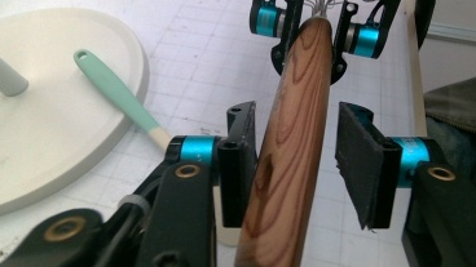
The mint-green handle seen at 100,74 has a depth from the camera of 8.8 inches.
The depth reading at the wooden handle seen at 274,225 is 2.7 inches.
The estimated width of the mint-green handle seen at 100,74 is 0.7 inches.
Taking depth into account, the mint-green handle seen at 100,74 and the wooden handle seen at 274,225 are 8.4 inches apart.
